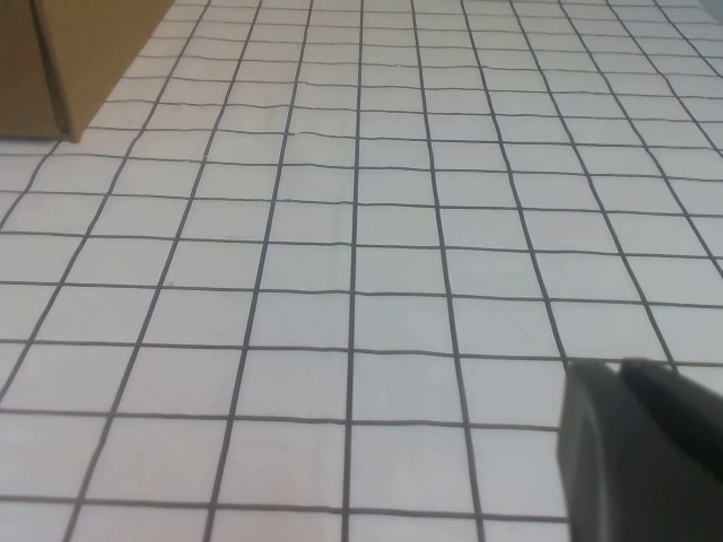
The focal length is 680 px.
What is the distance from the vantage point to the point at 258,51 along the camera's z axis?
1.750 ft

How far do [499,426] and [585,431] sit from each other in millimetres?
163

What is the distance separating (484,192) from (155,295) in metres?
0.19

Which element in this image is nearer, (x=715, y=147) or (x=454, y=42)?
(x=715, y=147)

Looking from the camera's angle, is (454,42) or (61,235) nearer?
(61,235)

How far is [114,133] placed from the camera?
428mm

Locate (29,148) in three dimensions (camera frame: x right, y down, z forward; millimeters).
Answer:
(-192, -78, 410)

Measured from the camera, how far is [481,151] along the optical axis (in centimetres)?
42.2

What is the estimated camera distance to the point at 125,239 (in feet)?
1.13

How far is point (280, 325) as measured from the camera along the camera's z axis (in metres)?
0.30

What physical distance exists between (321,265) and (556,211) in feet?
0.45

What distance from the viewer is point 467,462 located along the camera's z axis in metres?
0.25

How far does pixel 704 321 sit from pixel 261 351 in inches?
7.79

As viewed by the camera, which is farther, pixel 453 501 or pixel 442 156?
pixel 442 156

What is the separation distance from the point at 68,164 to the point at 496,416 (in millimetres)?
284

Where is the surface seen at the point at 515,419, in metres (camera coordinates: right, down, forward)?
(0.063, 0.055, 0.264)

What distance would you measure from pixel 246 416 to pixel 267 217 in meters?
0.13

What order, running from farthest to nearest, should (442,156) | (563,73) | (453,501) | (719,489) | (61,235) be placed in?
(563,73)
(442,156)
(61,235)
(453,501)
(719,489)

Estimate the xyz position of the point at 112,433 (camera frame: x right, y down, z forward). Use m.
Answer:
(-0.089, 0.057, 0.255)

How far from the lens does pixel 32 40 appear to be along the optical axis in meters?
0.36

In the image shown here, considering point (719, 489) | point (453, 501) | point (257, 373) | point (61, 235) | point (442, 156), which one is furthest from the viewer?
point (442, 156)

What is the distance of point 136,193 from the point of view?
0.38 meters

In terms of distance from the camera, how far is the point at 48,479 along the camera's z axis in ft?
0.79
